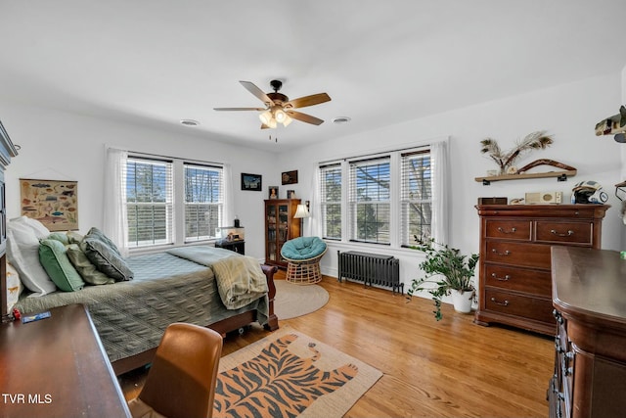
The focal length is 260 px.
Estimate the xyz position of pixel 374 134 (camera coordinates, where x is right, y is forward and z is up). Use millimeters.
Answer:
(1017, 4301, 1236)

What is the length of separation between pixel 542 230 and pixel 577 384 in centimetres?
246

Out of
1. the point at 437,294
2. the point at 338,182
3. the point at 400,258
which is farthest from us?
the point at 338,182

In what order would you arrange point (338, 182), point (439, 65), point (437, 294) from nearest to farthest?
point (439, 65) < point (437, 294) < point (338, 182)

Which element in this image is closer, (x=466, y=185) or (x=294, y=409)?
(x=294, y=409)

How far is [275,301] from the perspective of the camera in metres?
3.64

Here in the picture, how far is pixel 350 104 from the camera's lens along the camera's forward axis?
3.19 meters

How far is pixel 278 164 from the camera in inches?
236

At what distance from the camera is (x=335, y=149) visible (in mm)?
4855

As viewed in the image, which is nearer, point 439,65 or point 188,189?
point 439,65

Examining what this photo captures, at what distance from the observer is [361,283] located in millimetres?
4438

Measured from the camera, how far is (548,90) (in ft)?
9.28

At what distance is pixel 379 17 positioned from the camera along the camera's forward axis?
68.1 inches

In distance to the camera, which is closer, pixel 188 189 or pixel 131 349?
pixel 131 349

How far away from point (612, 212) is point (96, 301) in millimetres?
4569

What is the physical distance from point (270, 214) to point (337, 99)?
3243 millimetres

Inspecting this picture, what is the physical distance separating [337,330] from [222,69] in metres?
2.85

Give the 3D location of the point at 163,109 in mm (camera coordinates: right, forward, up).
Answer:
(-1882, 3264, 1259)

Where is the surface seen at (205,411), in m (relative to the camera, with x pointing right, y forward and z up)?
(-0.39, 0.94, -0.73)

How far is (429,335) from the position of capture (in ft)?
8.81

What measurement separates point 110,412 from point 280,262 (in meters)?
4.74

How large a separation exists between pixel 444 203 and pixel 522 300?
4.46 feet

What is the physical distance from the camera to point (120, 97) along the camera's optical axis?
9.57ft
